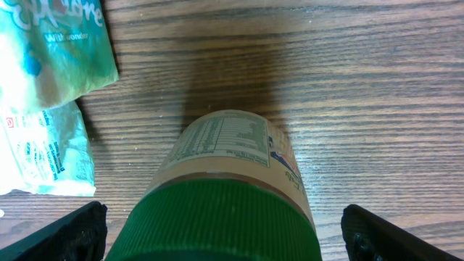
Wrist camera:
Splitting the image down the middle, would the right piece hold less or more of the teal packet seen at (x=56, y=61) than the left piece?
less
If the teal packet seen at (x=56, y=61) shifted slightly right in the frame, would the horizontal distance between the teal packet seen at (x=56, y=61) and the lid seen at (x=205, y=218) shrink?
yes
